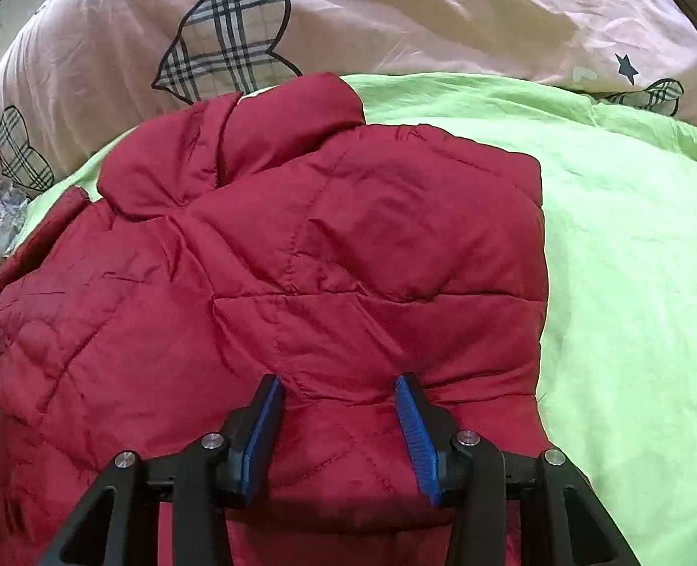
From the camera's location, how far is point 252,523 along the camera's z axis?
0.07m

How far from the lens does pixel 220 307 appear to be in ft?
0.43

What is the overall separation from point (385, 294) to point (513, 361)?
5.6 cm

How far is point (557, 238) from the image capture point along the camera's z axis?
0.17m

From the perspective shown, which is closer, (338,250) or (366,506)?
(366,506)

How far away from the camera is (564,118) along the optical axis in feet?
0.81

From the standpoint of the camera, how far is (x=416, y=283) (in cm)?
11.2

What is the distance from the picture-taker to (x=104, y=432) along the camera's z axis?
91 mm

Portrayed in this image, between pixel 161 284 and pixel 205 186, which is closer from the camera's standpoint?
pixel 161 284

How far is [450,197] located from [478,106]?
225 mm

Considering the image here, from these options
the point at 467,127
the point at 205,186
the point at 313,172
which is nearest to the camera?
the point at 313,172

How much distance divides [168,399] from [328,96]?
22.8cm

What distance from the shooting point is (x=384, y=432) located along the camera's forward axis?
97 millimetres

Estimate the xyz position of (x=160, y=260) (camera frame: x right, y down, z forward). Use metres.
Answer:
(-0.103, -0.014, 0.146)

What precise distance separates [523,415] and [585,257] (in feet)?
0.42

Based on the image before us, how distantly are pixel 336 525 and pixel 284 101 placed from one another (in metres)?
0.26

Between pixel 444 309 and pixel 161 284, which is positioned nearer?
pixel 444 309

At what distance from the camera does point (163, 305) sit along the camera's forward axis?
0.422 feet

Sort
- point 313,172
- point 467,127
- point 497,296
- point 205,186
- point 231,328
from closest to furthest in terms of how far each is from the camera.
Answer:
point 497,296, point 231,328, point 313,172, point 205,186, point 467,127

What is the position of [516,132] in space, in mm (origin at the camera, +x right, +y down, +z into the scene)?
(161, -145, 235)

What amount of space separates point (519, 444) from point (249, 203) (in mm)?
162

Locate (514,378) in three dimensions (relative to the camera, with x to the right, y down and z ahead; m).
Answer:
(0.063, 0.035, 0.100)

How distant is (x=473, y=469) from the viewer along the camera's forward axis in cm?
5.8
